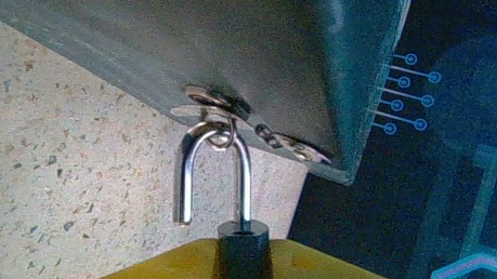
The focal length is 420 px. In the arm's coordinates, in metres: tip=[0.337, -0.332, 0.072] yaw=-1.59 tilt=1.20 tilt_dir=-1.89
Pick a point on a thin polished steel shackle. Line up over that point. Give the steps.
Thin polished steel shackle: pixel (243, 183)
Spot straight below the gripper: (35, 178)
Offset right in the image ≈ 0.013 m
Offset up in the image ≈ 0.011 m
Image right, in the arm's axes = (cos(yaw), sin(yaw)) = (cos(-1.59), sin(-1.59)) = (-0.019, -1.000)
Image up, in the arm's axes = (-sin(yaw), cos(yaw)) = (1.000, -0.019)
Move = offset right × image right + offset up × image up = 0.013 × (-0.019, -1.000) + 0.011 × (1.000, -0.019) = (0.011, -0.013) m
New position = tip + move = (0.337, -0.332) + (0.011, -0.013) = (0.348, -0.345) m
Distance to move = √(0.011² + (-0.013)²) = 0.017 m
Already lined up (within 0.02 m)? 0.017 < 0.02, so yes
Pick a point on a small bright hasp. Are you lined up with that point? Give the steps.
Small bright hasp: pixel (216, 105)
Spot straight below the gripper: (35, 178)
Offset right in the image ≈ 0.019 m
Offset up in the image ≈ 0.026 m
Image right, in the arm's axes = (cos(yaw), sin(yaw)) = (cos(-1.59), sin(-1.59)) = (-0.019, -1.000)
Image up, in the arm's axes = (-sin(yaw), cos(yaw)) = (1.000, -0.019)
Move = offset right × image right + offset up × image up = 0.019 × (-0.019, -1.000) + 0.026 × (1.000, -0.019) = (0.026, -0.019) m
New position = tip + move = (0.337, -0.332) + (0.026, -0.019) = (0.363, -0.351) m
Distance to move = √(0.026² + (-0.019)²) = 0.032 m
Lined up (within 0.02 m)? 0.032 ≥ 0.02, so no
